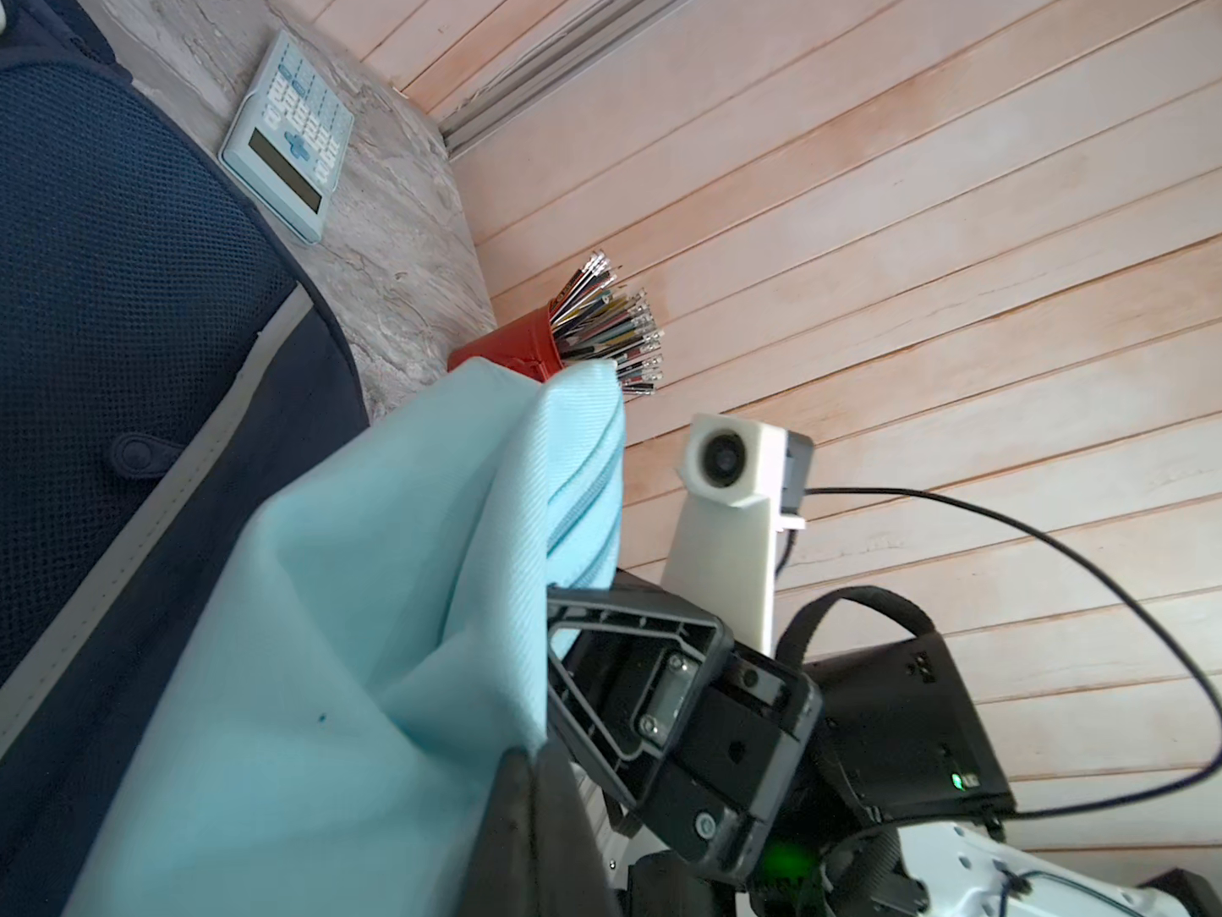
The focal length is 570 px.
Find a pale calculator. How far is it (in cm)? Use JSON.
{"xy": [286, 143], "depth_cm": 42.2}
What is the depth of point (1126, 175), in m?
0.520
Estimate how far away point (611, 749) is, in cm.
18.6
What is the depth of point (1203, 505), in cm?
51.6
